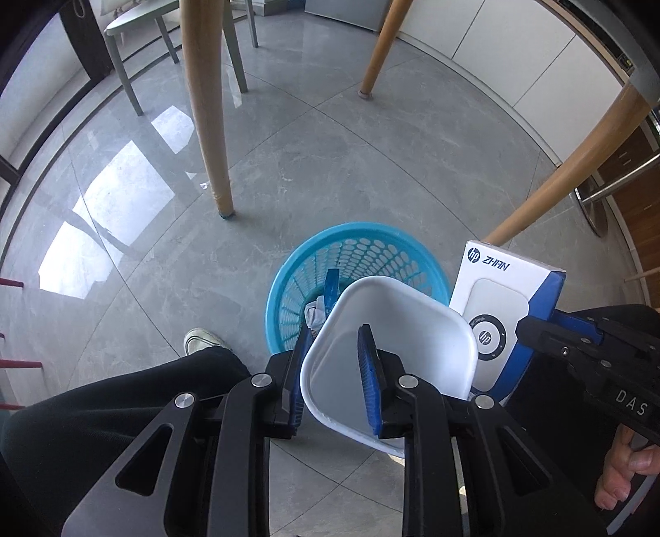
Question: What distance separates the grey tiled floor located at column 371, row 165 from the camera (meters)? Just the number. If something is missing from the image, reply "missing".
Answer: 0.669

Question: I need to know: is the blue basket located at column 289, row 285 nearer the camera than the spot at column 493, row 210 is? If something is missing from the image, reply "missing".
Answer: Yes.

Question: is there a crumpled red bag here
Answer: No.

Question: If you stretched a string from the white plastic tub located at column 413, row 331 straight to the spot at column 299, row 65, how long would it be (meters)? Just the number. If something is missing from the image, reply "missing".
Answer: 1.072

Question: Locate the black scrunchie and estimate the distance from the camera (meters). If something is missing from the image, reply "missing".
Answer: missing

Question: Is the separation between the spot at column 342, row 165 and the camera under 1 metre?
Answer: Yes.

